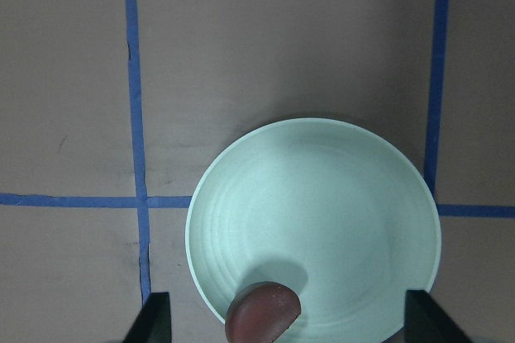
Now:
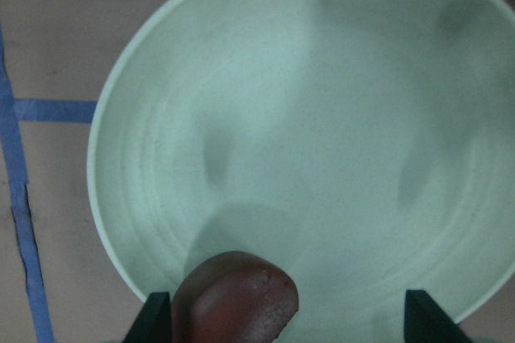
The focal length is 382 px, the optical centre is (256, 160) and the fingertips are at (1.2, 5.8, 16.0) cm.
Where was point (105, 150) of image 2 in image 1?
[194, 220]
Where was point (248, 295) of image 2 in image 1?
[267, 301]
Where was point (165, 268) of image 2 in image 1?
[224, 292]
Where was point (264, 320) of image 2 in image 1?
[281, 319]
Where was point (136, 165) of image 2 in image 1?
[208, 229]
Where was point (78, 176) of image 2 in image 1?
[176, 238]
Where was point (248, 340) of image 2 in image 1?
[268, 328]
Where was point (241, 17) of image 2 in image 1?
[261, 149]
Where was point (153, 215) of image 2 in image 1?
[217, 259]
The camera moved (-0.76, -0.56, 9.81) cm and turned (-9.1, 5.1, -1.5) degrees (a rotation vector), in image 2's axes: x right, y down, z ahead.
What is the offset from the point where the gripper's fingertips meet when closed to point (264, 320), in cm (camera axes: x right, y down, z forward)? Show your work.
In image 1: (281, 319)
Lens distortion: small
With the camera's turn undone = (281, 319) rotated by (9.1, -5.1, 1.5) degrees = (243, 252)
Disparity in y = 252 − 320 = -68 px
Pixels from centre = 252 − 160 = 92 px
Depth = (focal length × move down − pixels from centre × move ahead) / disparity = (382 × (-0.56) − 92 × 9.81) / (-68) = (-213.92 − 902.52) / (-68) = -1116.44 / (-68) = 16.4 cm
Right of the camera = (x − centre x) × depth / focal length = (264 − 256) × 16.4 / 382 = 0.3 cm
Down from the camera = (y − centre y) × depth / focal length = (320 − 160) × 16.4 / 382 = 6.9 cm
Offset = (right, down, depth) − fingertips = (0.3, 6.9, 16.4) − (1.2, 5.8, 16.0) = (-0.9, 1.1, 0.4) cm
Between the fingers? maybe
